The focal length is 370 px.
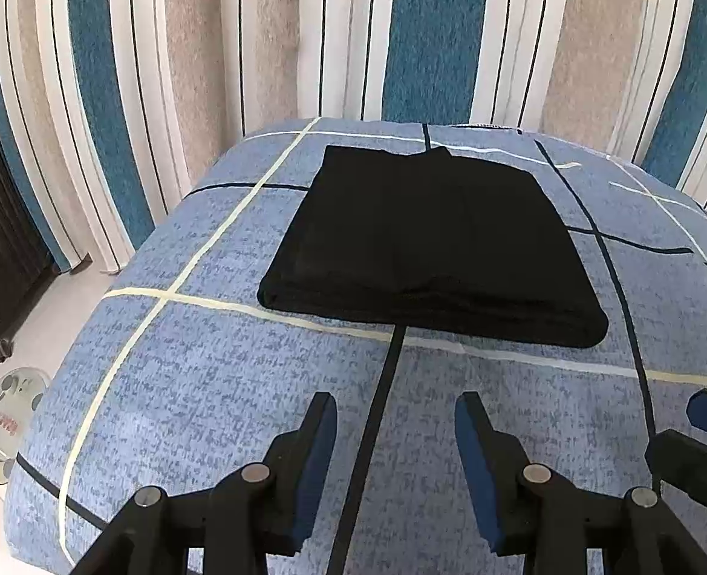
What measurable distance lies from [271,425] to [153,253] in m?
0.197

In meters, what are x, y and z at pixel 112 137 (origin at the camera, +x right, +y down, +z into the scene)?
(-0.479, -0.295, 0.578)

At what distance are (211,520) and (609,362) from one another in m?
0.230

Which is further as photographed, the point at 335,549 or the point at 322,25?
the point at 322,25

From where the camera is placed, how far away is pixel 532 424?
0.552 ft

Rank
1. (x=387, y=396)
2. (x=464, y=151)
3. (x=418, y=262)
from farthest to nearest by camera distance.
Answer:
(x=464, y=151) → (x=418, y=262) → (x=387, y=396)

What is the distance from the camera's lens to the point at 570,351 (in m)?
0.200

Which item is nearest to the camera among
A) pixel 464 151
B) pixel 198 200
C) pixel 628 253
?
pixel 628 253

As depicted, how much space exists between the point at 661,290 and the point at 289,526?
12.85 inches

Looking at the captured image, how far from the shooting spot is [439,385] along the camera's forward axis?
0.188 m

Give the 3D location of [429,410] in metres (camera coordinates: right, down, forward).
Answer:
(0.038, 0.062, 0.177)

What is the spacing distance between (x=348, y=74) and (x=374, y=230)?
16.94 inches

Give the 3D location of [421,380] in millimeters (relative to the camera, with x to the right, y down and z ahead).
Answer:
(36, 49, 191)

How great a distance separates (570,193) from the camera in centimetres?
34.3

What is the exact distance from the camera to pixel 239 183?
36.2 cm

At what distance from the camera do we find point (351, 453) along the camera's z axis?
0.161 meters

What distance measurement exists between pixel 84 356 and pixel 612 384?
1.129 feet

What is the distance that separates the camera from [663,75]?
405 mm

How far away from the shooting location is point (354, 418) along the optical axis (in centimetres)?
17.5

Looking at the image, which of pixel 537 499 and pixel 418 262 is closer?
pixel 537 499

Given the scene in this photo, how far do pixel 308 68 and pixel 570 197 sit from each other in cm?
43.7

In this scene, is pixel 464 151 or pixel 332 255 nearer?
pixel 332 255

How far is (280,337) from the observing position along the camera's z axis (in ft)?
0.701
